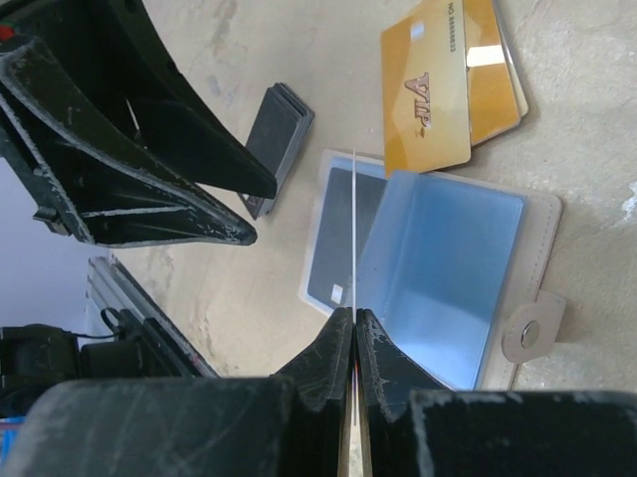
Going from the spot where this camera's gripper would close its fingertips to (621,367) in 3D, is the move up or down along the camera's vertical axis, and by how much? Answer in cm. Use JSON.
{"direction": "down", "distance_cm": 2.1}

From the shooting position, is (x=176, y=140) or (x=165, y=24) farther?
(x=165, y=24)

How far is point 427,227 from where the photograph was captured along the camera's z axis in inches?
8.58

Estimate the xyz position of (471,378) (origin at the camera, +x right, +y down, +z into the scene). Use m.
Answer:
(0.072, 0.066, 0.196)

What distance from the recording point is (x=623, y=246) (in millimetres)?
153

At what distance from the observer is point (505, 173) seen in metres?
0.193

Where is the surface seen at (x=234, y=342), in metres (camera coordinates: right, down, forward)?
(-0.073, 0.091, 0.387)

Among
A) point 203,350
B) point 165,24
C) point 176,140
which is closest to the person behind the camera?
point 176,140

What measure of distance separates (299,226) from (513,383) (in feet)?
0.598

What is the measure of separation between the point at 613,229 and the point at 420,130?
4.02 inches

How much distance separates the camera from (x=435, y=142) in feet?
0.695

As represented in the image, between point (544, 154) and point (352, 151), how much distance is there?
4.86 inches

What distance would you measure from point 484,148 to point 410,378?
0.494 feet

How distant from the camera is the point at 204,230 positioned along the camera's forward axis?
0.224 m

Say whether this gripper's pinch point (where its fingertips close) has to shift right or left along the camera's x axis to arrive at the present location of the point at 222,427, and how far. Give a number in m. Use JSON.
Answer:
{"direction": "left", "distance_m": 0.020}

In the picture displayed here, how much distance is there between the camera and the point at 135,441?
0.104 ft

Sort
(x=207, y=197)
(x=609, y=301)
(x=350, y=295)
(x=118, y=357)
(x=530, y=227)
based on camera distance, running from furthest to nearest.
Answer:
(x=118, y=357) → (x=350, y=295) → (x=207, y=197) → (x=530, y=227) → (x=609, y=301)

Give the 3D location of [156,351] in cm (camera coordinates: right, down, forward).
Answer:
(-18.0, 12.7, 50.2)

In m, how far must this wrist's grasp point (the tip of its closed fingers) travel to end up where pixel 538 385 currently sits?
0.094

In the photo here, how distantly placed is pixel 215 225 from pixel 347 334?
127 mm

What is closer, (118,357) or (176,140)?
(176,140)

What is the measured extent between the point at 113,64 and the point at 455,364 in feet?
0.716

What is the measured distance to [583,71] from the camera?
0.166m

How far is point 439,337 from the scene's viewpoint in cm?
21.1

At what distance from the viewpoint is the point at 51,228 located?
225mm

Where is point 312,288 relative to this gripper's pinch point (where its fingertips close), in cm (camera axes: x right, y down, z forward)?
(-1.7, 0.6, 15.2)
